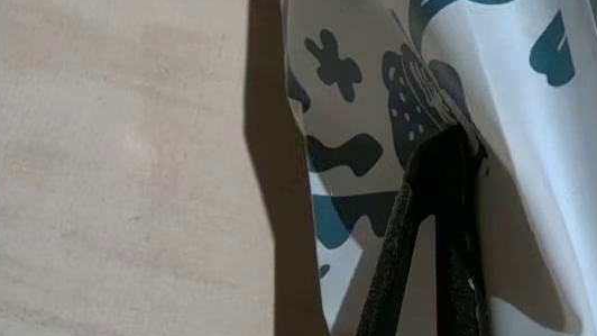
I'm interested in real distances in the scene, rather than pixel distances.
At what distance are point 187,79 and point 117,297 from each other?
0.065 metres

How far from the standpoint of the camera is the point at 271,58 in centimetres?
21.7

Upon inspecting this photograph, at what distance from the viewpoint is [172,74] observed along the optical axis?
0.206m

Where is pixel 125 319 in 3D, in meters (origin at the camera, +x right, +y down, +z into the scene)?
(-0.037, 0.033, 0.168)

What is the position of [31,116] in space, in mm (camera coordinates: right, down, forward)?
(-64, -13, 190)

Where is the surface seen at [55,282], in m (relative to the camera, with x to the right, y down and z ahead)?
(-0.052, 0.025, 0.169)

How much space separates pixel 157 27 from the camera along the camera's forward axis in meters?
0.214

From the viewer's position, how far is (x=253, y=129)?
0.202 metres

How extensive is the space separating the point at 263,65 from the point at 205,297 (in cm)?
7.3

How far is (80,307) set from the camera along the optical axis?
0.168 meters

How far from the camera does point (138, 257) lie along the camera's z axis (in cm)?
17.6

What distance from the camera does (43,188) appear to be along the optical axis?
0.180 meters

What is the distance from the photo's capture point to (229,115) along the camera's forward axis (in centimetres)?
20.3

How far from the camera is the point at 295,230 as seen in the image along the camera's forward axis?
0.189 meters

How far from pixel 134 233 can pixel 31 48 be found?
0.193ft
